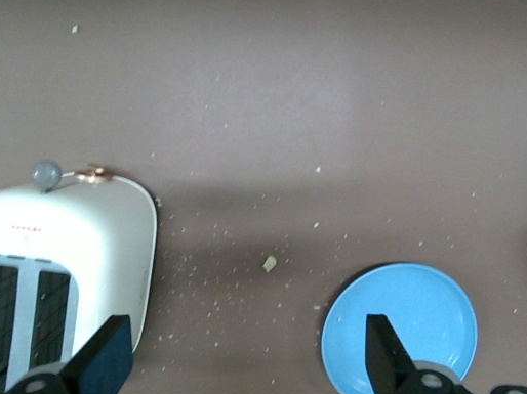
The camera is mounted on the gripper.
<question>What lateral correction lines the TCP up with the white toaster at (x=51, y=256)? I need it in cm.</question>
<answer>Estimate: 16.9 centimetres left.</answer>
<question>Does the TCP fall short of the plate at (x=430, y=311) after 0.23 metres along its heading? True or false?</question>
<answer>true</answer>
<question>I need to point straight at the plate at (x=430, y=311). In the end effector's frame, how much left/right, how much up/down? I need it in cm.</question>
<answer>It's 20.9 centimetres right and 14.6 centimetres down in the gripper's frame.</answer>
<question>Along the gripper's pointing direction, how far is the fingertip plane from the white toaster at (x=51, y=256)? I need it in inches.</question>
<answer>5.9 inches ahead.</answer>
